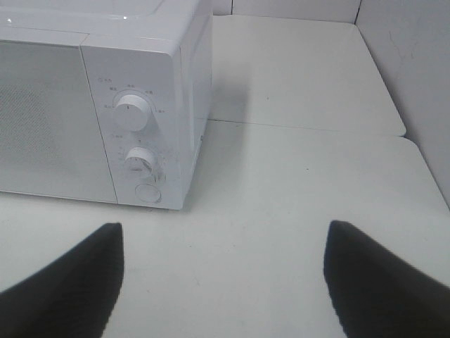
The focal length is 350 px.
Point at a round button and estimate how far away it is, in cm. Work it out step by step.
Pixel: (148, 193)
Endpoints: (136, 193), (160, 193)
Size in the image = 160 − 136 = 24 px
Actual size ≈ 3.5 cm
Distance = focal length × actual size / size in the image = 350 × 3.5 / 24 = 51.0 cm
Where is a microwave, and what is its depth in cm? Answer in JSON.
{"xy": [105, 79], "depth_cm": 36.8}
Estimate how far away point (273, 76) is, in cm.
83.6
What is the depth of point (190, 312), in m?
0.407
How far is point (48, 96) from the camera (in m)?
0.391
